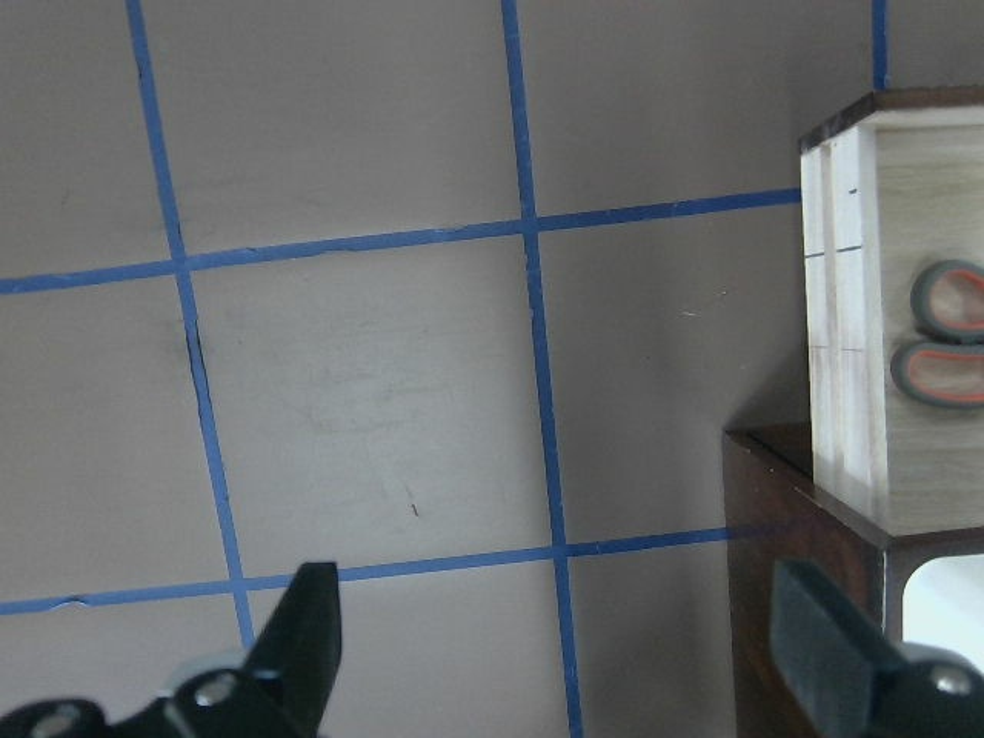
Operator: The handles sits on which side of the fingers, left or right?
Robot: Right.
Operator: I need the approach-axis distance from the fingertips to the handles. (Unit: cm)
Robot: About 22.2 centimeters.
